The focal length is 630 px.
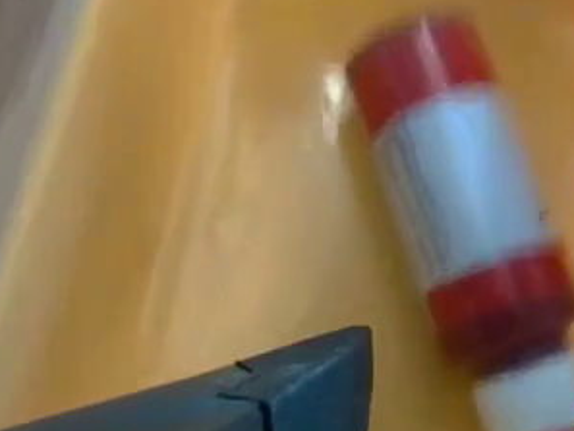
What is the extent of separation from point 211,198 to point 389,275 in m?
0.048

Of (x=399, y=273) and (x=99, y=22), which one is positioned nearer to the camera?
(x=399, y=273)

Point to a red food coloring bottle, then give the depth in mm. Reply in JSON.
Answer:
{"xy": [464, 236], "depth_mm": 126}

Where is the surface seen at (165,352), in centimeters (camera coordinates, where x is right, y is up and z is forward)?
(-2.7, -3.2, 15.3)

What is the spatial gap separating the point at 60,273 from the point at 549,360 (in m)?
0.114

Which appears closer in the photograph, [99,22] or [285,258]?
[285,258]

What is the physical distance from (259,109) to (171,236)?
4.0cm

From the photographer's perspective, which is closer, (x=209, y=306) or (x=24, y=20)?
(x=209, y=306)

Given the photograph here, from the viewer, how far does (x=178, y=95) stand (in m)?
0.173

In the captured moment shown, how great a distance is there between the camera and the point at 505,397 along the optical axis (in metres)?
0.121

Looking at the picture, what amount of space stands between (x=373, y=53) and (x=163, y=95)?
5.9 cm

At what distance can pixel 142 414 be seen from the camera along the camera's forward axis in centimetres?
6.1

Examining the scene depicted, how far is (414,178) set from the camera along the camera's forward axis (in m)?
0.134

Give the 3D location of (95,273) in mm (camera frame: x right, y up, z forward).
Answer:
(-44, -14, 160)

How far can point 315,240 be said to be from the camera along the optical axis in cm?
16.0

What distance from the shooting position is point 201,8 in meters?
0.180

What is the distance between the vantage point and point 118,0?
181mm

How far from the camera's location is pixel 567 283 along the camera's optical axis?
12.4 centimetres
